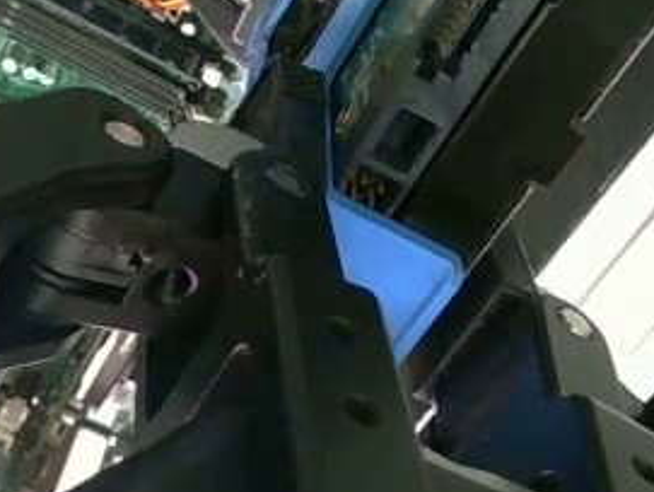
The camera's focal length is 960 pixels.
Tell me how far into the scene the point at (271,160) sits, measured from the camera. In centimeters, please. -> 12.2
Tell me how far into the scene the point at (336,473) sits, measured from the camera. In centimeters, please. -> 7.5
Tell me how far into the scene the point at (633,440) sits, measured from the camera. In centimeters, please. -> 10.0
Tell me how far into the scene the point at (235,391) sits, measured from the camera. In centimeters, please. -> 9.2
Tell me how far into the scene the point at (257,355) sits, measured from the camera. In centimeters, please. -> 9.0
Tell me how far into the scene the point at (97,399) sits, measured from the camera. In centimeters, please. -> 39.9
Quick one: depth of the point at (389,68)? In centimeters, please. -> 13.6
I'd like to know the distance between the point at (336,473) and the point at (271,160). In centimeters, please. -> 5.6
